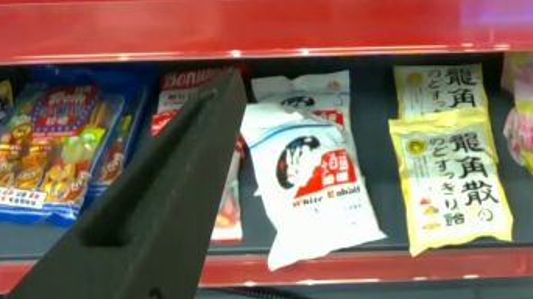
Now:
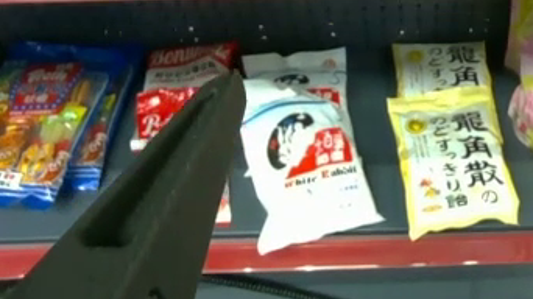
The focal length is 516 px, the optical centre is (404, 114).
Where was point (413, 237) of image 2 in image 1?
[414, 253]
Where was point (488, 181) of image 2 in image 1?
[484, 200]
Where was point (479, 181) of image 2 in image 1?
[475, 200]
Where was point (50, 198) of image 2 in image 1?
[72, 216]
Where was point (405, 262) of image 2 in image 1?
[407, 276]
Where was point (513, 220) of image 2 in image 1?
[507, 237]
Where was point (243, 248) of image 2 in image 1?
[254, 263]
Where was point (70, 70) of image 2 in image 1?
[89, 93]
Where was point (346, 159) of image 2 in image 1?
[351, 180]
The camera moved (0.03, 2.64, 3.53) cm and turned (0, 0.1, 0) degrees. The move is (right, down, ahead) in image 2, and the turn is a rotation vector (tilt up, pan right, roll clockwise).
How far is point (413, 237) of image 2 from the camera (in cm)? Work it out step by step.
In image 1: (414, 253)
Lens distortion: small
Without the rotation = (414, 253) rotated by (0, -0.1, 0) degrees = (413, 253)
Disparity in y = 253 - 237 = 16 px
Pixels from centre = 253 - 114 = 139 px
Depth = (focal length * move down - pixels from centre * move ahead) / disparity = (516 * 2.64 - 139 * 3.53) / 16 = (1362.24 - 490.67) / 16 = 871.57 / 16 = 54.5 cm
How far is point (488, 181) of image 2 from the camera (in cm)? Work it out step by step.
In image 1: (484, 200)
Lens distortion: small
Without the rotation = (484, 200) rotated by (0, -0.1, 0) degrees = (483, 200)
Disparity in y = 200 - 181 = 19 px
Pixels from centre = 200 - 114 = 86 px
Depth = (focal length * move down - pixels from centre * move ahead) / disparity = (516 * 2.64 - 86 * 3.53) / 19 = (1362.24 - 303.58) / 19 = 1058.66 / 19 = 55.7 cm
